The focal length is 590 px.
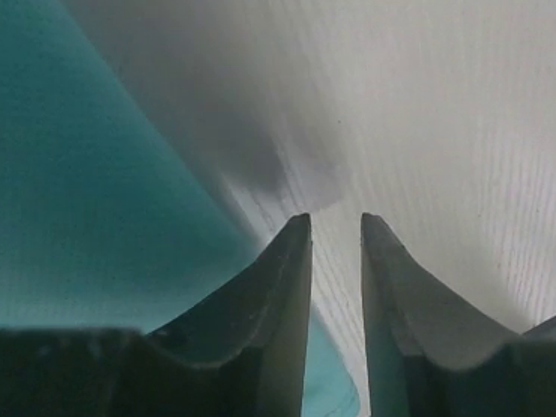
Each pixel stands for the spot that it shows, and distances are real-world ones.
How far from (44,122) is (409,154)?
0.092 metres

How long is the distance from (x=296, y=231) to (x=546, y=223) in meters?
0.131

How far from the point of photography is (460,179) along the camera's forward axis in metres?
0.176

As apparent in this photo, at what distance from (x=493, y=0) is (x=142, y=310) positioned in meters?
0.114

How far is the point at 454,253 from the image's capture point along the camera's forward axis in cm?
20.7

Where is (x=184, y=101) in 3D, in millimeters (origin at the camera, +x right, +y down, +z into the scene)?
(-19, -22, 121)

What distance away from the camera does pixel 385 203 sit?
171 mm

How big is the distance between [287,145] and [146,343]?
0.352ft

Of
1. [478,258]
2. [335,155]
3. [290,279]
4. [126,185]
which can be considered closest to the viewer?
[290,279]

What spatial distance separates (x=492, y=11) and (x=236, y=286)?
3.51 inches

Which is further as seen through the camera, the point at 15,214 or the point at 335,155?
the point at 335,155

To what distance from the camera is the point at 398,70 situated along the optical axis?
5.32 inches

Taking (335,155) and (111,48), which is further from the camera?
(335,155)

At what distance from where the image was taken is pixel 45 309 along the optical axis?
0.461 ft

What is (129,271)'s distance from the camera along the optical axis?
14.2 centimetres

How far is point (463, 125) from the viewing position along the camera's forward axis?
15.8 cm

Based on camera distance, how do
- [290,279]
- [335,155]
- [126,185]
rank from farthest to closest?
[335,155]
[126,185]
[290,279]

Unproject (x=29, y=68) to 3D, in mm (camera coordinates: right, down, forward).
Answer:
(-42, -24, 101)

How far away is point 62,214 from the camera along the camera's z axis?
124mm

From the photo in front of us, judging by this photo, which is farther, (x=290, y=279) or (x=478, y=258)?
(x=478, y=258)

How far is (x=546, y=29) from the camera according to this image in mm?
142

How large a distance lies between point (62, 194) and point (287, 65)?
52mm

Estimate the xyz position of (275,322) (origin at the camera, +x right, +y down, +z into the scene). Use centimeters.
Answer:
(0.0, 1.6, 8.4)
